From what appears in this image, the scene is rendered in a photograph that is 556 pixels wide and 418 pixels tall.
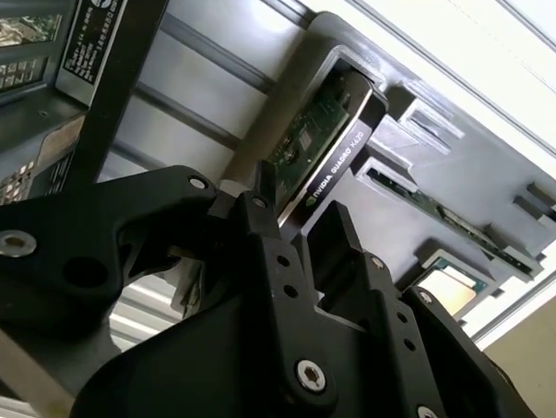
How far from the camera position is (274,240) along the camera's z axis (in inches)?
3.80

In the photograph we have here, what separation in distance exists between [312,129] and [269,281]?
0.094m

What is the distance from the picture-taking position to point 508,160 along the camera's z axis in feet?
0.715

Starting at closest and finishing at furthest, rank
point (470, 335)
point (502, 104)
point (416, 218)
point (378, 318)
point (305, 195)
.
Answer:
point (378, 318) < point (305, 195) < point (502, 104) < point (416, 218) < point (470, 335)

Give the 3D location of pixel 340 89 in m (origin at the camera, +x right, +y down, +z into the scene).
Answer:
(0.026, -0.049, 0.149)

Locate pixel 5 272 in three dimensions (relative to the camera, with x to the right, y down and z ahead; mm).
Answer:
(-43, 10, 58)

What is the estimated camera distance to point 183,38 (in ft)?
0.629

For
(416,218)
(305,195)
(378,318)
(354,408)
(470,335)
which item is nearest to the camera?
(354,408)

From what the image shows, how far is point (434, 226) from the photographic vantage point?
241 millimetres

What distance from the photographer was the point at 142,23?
0.173 m

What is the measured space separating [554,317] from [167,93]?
1.861 m

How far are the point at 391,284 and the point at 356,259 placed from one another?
0.047 ft

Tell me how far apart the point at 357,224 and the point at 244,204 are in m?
0.145

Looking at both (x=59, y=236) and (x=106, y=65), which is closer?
(x=59, y=236)

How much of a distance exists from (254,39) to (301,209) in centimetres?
10.0

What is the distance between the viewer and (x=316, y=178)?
145mm

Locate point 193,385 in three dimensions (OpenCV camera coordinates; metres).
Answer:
(-0.014, 0.029, 0.059)

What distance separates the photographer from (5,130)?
0.459ft

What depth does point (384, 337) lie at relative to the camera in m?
0.082

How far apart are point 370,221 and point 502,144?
9.1 cm

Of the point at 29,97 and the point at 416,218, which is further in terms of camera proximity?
the point at 416,218

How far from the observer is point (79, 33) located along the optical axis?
173 millimetres

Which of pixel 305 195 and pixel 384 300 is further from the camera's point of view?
pixel 305 195
